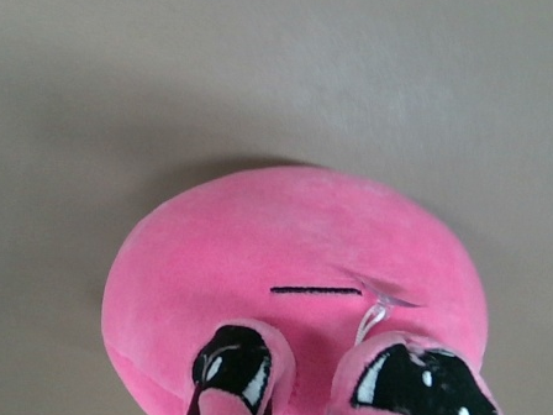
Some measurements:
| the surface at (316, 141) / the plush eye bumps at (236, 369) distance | 174 millimeters |
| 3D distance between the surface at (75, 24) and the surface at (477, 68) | 228 millimeters |
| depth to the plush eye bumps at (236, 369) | 140 millimeters |
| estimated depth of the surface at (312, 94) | 281 millimeters |
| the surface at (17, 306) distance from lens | 304 millimeters |
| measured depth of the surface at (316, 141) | 286 millimeters |
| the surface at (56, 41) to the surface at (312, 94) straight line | 148 millimeters |
